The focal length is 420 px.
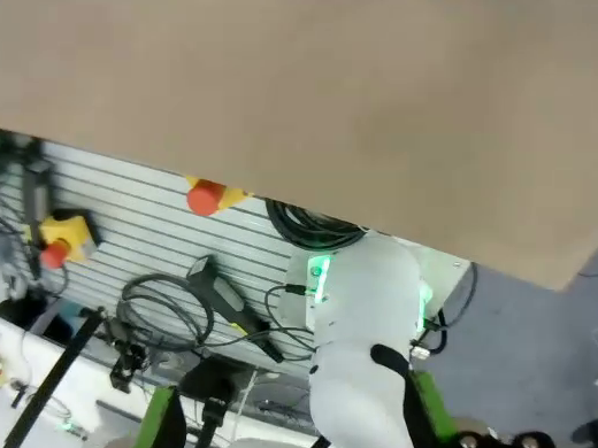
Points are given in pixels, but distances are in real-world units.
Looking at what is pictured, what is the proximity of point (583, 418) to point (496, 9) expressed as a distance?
2.33 m

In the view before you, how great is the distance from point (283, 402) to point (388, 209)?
0.53 meters

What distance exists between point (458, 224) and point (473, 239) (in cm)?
2.2

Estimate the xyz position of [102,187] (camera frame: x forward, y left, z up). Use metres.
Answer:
(0.532, 0.268, 0.053)

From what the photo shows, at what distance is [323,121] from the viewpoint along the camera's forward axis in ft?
1.14

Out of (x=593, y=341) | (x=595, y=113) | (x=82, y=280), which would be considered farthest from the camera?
(x=593, y=341)

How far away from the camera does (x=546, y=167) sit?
0.984 ft

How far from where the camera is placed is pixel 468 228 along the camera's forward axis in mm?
360

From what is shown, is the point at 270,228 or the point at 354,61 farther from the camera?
the point at 270,228

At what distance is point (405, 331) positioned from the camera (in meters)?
0.42

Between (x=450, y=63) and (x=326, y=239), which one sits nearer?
(x=450, y=63)

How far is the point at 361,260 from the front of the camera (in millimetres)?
469

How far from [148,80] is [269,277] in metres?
0.30

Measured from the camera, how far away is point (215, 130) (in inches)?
15.20

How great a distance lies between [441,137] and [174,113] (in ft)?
0.81

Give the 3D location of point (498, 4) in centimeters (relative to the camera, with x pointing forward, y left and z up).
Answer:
(24.3, -13.9, 15.6)

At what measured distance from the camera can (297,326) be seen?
1.958 feet

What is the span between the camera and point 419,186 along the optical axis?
13.92 inches

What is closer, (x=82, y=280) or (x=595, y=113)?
(x=595, y=113)

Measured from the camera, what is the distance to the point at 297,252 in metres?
0.51

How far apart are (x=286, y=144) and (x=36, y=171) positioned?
39.1 cm

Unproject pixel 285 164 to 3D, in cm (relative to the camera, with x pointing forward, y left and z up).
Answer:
(38.5, 1.2, 5.5)

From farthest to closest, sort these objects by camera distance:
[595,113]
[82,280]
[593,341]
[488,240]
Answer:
1. [593,341]
2. [82,280]
3. [488,240]
4. [595,113]
